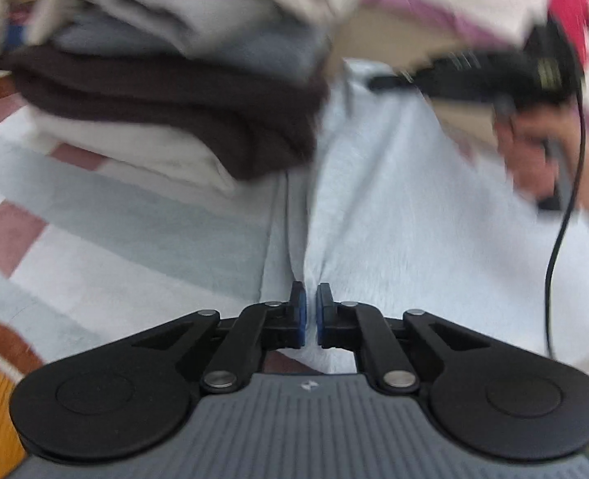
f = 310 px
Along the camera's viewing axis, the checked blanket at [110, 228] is 23.0 cm out.
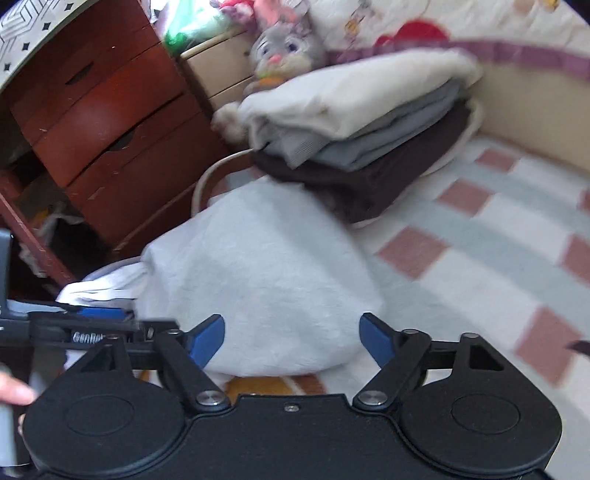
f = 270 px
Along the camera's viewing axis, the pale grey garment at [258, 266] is 29.0 cm out.
